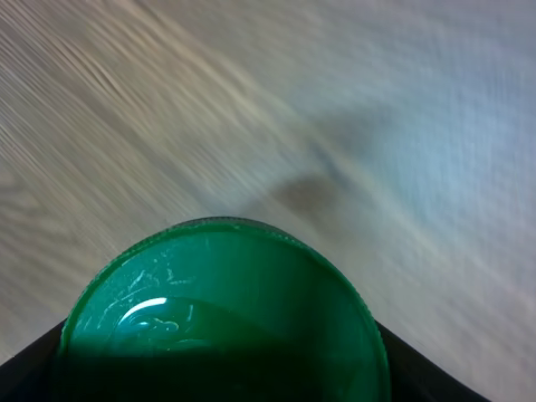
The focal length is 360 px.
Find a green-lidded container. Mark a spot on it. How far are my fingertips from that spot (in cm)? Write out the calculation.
Where the fingertips would meet: pixel (224, 332), depth ≈ 9.5 cm
Green-lidded container: pixel (220, 316), depth ≈ 6.7 cm
Forward = object depth − fingertip depth = 6.7 − 9.5 = -2.8 cm
Right of the fingertips ≈ -0.1 cm
Down from the fingertips ≈ -1.3 cm
Distance = √(forward² + right² + down²) = √((-2.8)² + (-0.1)² + (-1.3)²) = 3.1 cm
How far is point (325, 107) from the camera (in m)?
0.21
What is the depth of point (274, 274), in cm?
6.8
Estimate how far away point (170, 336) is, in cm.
6.8
